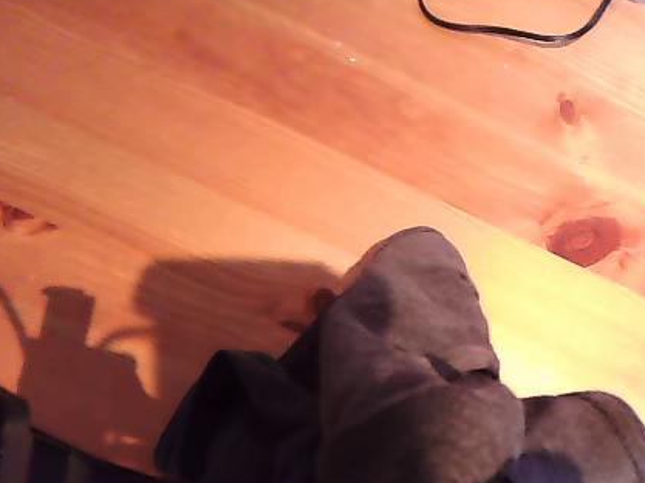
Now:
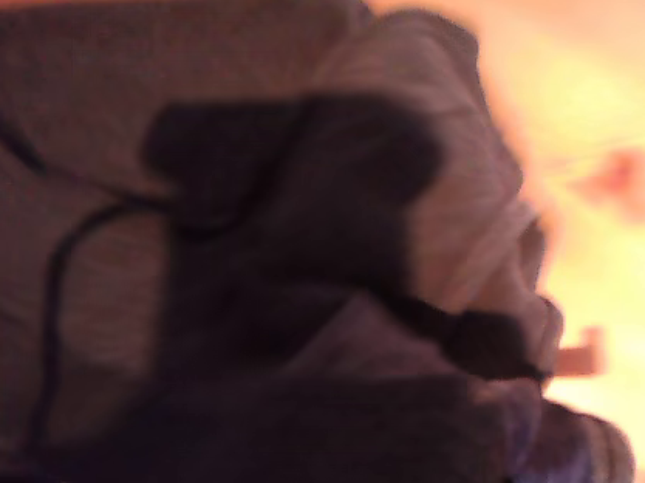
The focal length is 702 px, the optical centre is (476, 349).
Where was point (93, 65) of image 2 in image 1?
out of view
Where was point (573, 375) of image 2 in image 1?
hidden
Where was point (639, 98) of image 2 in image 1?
[322, 247]
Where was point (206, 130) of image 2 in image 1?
out of view
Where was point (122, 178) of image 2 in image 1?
out of view
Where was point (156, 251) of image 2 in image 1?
out of view
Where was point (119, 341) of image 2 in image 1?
out of view
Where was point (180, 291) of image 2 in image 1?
out of view
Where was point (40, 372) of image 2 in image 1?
out of view
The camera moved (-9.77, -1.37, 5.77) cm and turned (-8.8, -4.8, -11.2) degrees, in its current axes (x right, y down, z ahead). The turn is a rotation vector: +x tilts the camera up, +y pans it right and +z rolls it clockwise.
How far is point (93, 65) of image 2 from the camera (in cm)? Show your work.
Same point in image 1: out of view, so can't triangulate
Estimated depth ≈ 26.2 cm
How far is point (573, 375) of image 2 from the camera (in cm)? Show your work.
Same point in image 1: hidden, so can't triangulate
Estimated depth ≈ 28.1 cm
